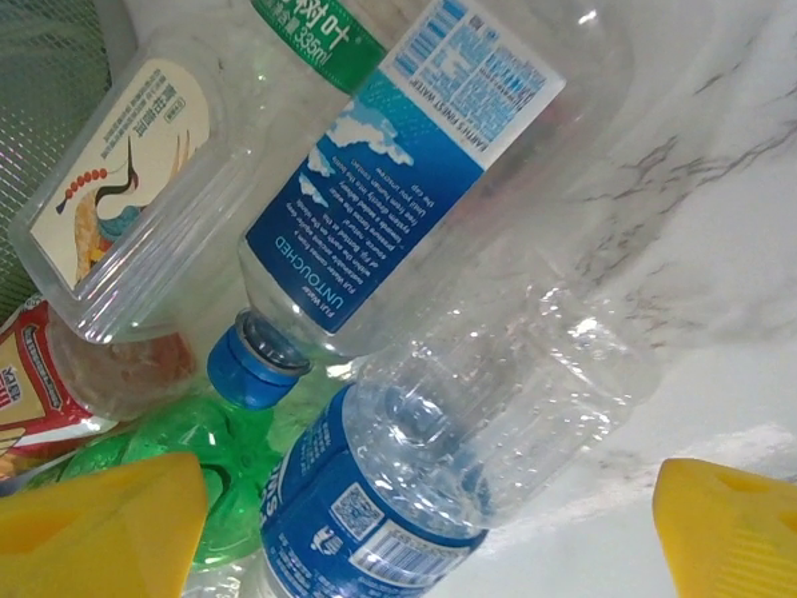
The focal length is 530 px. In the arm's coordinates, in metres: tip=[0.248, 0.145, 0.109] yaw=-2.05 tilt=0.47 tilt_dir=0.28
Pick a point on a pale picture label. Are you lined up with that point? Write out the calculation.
Pale picture label: at (127, 184)
Going straight down, the gripper lands at: (523, 360)
Offset right in the image ≈ -0.107 m
Offset up in the image ≈ 0.059 m
Image right, in the arm's axes = (cos(yaw), sin(yaw)) = (cos(-2.05), sin(-2.05)) = (-0.461, -0.887)
Image up, in the arm's axes = (-sin(yaw), cos(yaw)) = (0.887, -0.461)
Move = offset right · image right + offset up · image up = -0.107 · (-0.461, -0.887) + 0.059 · (0.887, -0.461) = (0.102, 0.068) m
Target = tip + move = (0.248, 0.145) + (0.102, 0.068) = (0.350, 0.213) m
Distance to move = √(0.102² + 0.068²) = 0.123 m
Lined up (within 0.02 m)? 0.123 ≥ 0.02, so no
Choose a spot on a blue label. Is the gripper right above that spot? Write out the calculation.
Blue label: at (401, 184)
Going straight down, the gripper lands at: (523, 360)
Offset right in the image ≈ -0.023 m
Offset up in the image ≈ 0.057 m
Image right, in the arm's axes = (cos(yaw), sin(yaw)) = (cos(-2.05), sin(-2.05)) = (-0.461, -0.887)
Image up, in the arm's axes = (-sin(yaw), cos(yaw)) = (0.887, -0.461)
Move = offset right · image right + offset up · image up = -0.023 · (-0.461, -0.887) + 0.057 · (0.887, -0.461) = (0.061, -0.006) m
Target = tip + move = (0.248, 0.145) + (0.061, -0.006) = (0.309, 0.139) m
Distance to move = √(0.061² + (-0.006)²) = 0.061 m
Lined up (within 0.02 m)? 0.061 ≥ 0.02, so no
